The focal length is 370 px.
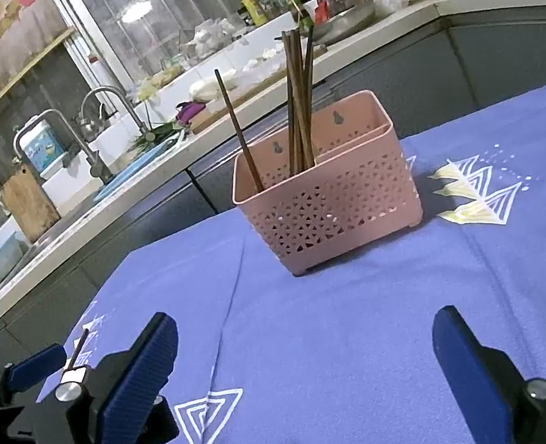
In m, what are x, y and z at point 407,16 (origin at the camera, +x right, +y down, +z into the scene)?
(0.323, -0.511, 0.778)

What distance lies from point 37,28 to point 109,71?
37.9cm

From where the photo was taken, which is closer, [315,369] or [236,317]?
[315,369]

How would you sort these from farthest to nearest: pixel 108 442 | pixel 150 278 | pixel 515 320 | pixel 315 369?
pixel 150 278 → pixel 315 369 → pixel 515 320 → pixel 108 442

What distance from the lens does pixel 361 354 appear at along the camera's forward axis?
0.892 ft

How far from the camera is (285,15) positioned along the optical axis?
1.213 metres

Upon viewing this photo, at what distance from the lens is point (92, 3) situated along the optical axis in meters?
1.234

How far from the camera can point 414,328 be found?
26.2 centimetres

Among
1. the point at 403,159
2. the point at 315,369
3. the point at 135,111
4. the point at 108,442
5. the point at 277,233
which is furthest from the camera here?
the point at 135,111

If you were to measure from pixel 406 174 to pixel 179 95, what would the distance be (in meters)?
1.107

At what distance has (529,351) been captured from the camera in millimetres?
189

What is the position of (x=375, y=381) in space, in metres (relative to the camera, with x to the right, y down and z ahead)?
(0.072, 0.116, 0.246)

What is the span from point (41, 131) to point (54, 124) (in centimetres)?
7.2

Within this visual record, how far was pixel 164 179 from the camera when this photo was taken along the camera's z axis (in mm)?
825

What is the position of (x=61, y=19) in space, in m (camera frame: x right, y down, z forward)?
(-0.843, -0.773, 1.120)

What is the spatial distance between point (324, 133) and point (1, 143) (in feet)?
4.914

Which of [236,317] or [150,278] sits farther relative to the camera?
[150,278]

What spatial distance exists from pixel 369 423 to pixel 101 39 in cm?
152.7

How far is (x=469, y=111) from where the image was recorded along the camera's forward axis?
0.910m

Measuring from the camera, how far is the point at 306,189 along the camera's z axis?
1.092 feet

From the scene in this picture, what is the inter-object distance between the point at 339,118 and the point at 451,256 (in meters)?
0.190

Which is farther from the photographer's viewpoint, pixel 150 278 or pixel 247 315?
pixel 150 278

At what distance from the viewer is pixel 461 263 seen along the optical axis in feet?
0.922
